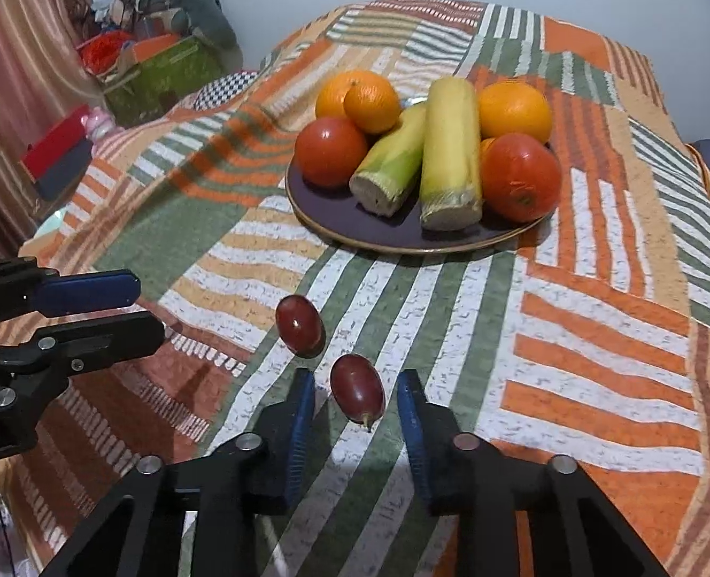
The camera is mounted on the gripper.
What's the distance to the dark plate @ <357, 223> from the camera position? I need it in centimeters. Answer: Maybe 19.0 cm.
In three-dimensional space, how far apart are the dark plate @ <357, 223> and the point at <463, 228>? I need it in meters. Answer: Roughly 0.060 m in a straight line.
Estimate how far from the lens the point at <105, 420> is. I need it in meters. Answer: 0.131 m or so.
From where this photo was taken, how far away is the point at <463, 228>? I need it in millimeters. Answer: Roughly 168 mm from the viewpoint.
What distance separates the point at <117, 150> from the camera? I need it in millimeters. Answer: Roughly 293 mm.
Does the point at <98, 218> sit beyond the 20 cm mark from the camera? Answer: yes
